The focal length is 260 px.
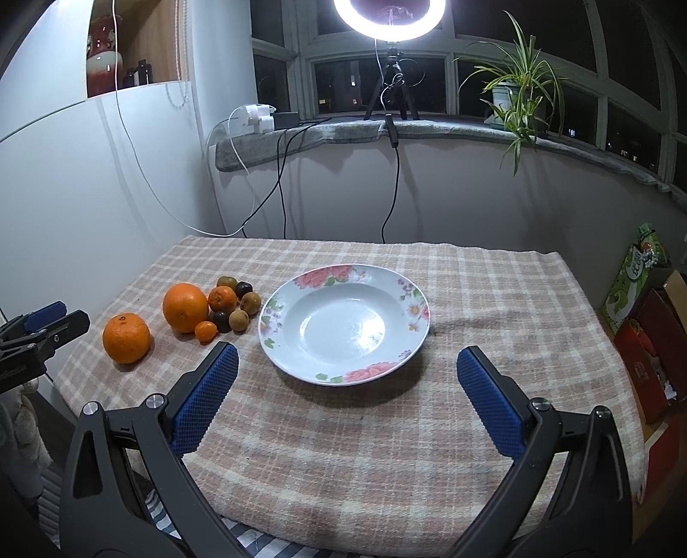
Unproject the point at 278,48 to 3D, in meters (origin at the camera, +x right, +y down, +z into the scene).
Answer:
(-0.283, -0.937, 0.790)

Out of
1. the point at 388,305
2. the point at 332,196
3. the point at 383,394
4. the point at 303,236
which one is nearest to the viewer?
the point at 383,394

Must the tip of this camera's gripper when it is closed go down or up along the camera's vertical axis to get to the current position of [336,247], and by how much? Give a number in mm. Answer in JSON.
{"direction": "up", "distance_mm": 78}

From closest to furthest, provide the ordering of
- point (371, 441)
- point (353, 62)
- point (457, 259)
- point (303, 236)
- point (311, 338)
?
point (371, 441) < point (311, 338) < point (457, 259) < point (303, 236) < point (353, 62)

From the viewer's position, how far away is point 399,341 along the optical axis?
0.808ft

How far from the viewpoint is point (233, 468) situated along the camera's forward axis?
0.520 feet

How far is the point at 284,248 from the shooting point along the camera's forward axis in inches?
18.03

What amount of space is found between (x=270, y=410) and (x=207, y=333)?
128 millimetres

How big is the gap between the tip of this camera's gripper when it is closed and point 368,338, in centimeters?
14.6

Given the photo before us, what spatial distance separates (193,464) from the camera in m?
0.156

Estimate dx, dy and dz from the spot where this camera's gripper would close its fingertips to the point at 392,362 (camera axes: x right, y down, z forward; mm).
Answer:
(39, 42, 85)

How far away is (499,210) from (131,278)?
79.9cm

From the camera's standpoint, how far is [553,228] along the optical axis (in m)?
0.474

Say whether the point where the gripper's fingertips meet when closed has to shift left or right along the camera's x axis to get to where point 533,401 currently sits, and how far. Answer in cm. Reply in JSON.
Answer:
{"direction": "right", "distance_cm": 5.9}

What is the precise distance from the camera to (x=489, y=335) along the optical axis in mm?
259

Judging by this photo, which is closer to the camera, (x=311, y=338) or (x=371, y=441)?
(x=371, y=441)

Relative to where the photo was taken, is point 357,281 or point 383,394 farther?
point 357,281

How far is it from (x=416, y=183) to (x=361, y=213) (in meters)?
0.142

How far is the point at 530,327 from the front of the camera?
258 millimetres

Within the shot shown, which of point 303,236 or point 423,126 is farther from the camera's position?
point 303,236

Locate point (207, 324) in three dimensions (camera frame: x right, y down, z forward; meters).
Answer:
(-0.166, 0.064, 0.282)

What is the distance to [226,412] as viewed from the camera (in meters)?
0.205

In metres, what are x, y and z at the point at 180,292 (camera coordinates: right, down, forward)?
(-0.204, 0.027, 0.282)

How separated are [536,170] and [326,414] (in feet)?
1.892

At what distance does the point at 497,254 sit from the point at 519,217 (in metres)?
0.192

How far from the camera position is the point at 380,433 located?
0.612 feet

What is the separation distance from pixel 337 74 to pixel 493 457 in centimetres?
143.5
